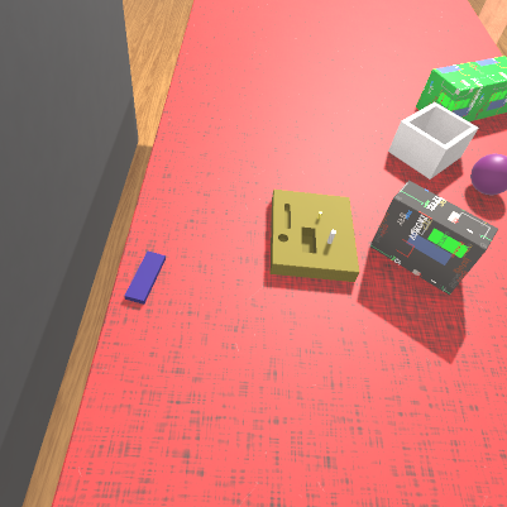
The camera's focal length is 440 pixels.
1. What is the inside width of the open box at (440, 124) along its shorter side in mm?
61
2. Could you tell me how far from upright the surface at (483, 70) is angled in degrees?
90
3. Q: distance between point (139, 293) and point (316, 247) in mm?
204
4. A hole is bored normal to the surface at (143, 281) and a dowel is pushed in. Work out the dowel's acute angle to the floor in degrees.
89
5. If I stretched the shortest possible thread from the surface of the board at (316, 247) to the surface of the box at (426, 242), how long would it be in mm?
24
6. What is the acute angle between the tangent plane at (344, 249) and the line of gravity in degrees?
90
